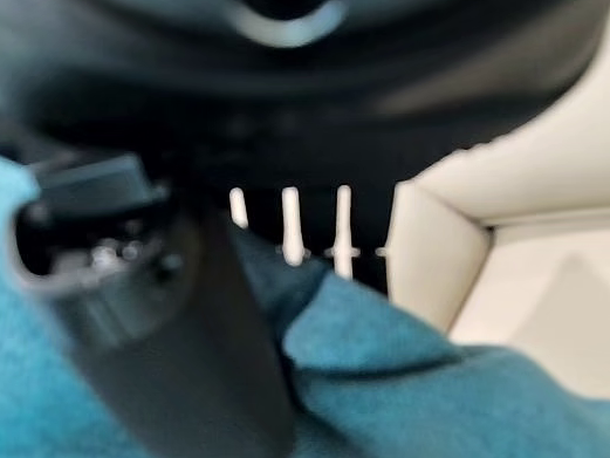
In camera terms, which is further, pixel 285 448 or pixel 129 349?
pixel 285 448

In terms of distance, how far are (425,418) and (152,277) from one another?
77 millimetres

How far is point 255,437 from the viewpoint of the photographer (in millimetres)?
79

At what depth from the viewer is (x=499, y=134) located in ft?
0.226

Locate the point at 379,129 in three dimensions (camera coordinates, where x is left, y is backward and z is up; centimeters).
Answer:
(-1.3, -6.3, 1.7)

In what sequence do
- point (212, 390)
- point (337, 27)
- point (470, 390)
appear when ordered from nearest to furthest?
1. point (337, 27)
2. point (212, 390)
3. point (470, 390)

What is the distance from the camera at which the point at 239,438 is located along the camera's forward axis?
7.8cm

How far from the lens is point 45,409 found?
2.97 inches

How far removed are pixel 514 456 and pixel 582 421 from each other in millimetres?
19

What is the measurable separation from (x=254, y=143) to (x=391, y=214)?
5.5 centimetres

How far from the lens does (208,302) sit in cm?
6.6

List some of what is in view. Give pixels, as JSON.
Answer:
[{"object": "cloth", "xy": [429, 433]}]

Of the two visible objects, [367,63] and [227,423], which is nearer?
[367,63]

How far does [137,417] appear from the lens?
2.72 inches

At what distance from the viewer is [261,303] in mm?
87

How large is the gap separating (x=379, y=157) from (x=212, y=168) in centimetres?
3.3

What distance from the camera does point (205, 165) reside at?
0.224 feet

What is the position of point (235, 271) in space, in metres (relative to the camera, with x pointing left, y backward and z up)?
(0.014, -0.073, -0.009)
